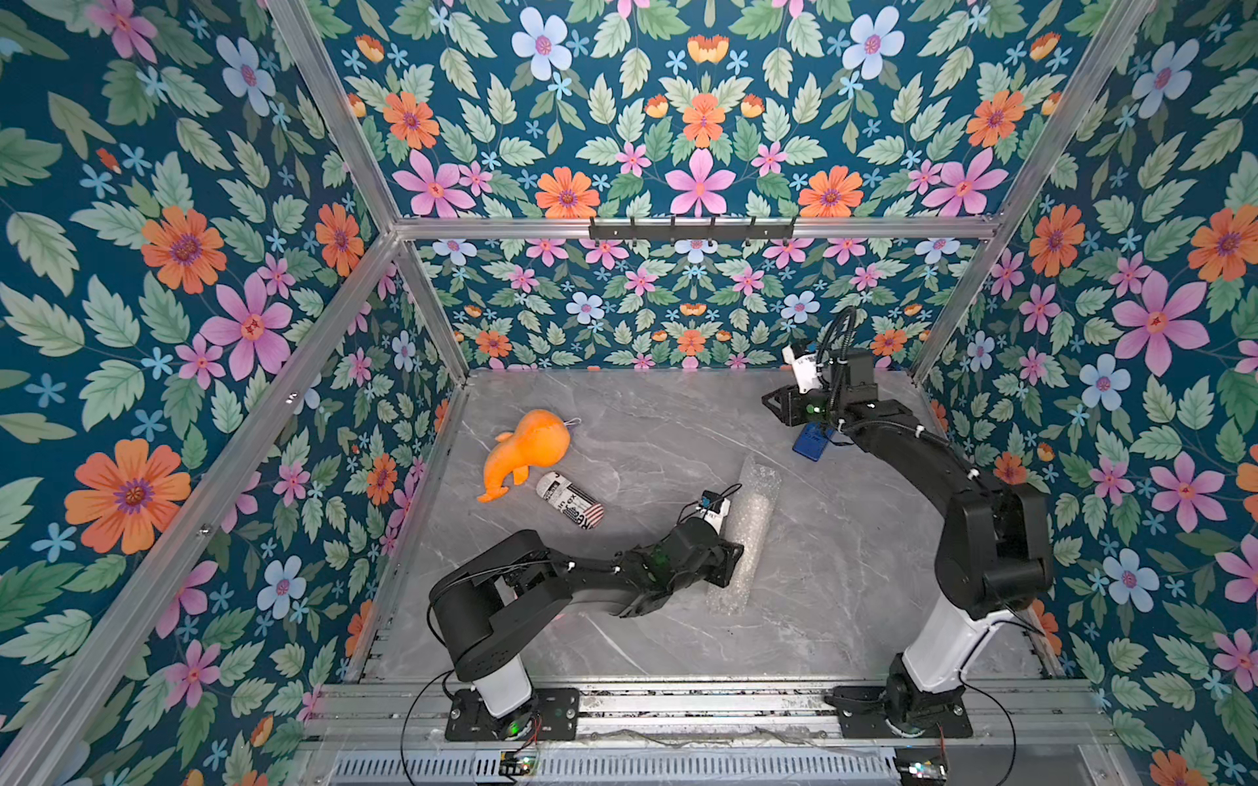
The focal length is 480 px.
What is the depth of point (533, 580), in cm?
51.2
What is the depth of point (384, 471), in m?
0.963
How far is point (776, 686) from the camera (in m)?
0.784
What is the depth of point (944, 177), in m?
0.889
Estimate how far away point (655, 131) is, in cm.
82.7
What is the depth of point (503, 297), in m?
1.094
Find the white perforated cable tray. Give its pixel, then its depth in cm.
(353, 762), 71.8 cm
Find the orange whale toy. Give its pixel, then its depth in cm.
(542, 440), 101.2 cm
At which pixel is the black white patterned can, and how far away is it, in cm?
(563, 495), 96.7 cm
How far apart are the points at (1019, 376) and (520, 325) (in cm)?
106.8
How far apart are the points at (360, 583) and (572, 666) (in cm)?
43.4
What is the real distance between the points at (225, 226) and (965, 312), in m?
1.329
